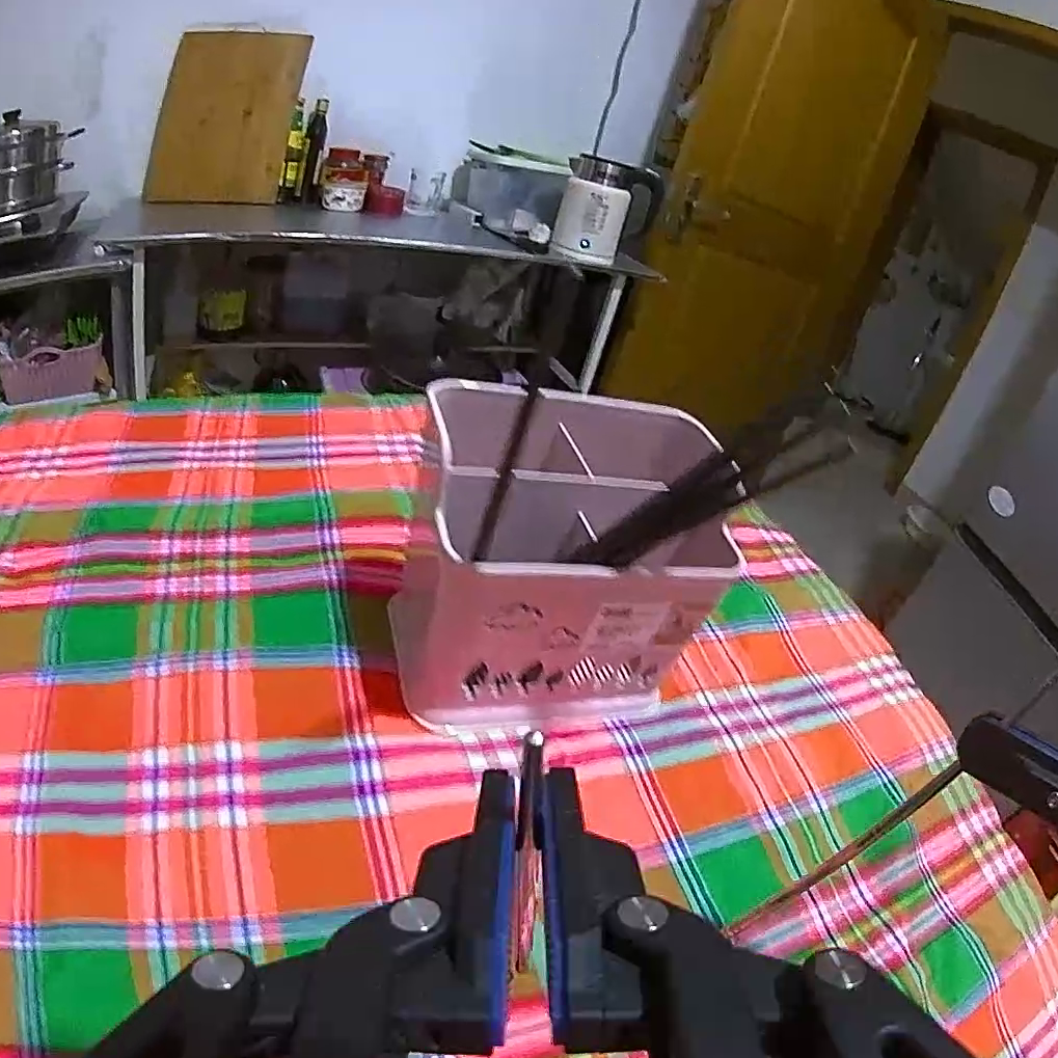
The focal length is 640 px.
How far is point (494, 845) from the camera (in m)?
0.094
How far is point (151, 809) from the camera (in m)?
0.236
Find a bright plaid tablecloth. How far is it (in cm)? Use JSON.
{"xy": [118, 688], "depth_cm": 27.0}
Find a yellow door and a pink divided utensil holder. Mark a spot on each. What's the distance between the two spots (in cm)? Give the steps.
Yellow door: at (804, 190), depth ≈ 131.2 cm
Pink divided utensil holder: at (565, 626), depth ≈ 28.4 cm
Offset across the image ≈ 138.4 cm
Depth offset = 131.2 − 28.4 = 102.8 cm
Straight-line distance = √(offset across the image² + depth offset²) = √(138.4² + 102.8²) = 172.4 cm
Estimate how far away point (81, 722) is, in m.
0.251
